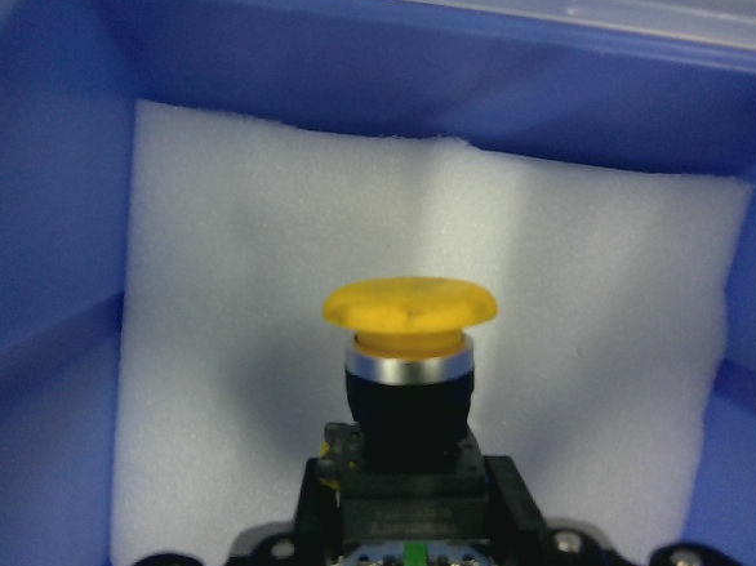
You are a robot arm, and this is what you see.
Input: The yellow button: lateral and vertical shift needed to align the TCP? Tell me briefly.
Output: Adjust 3 mm left and 51 mm up.
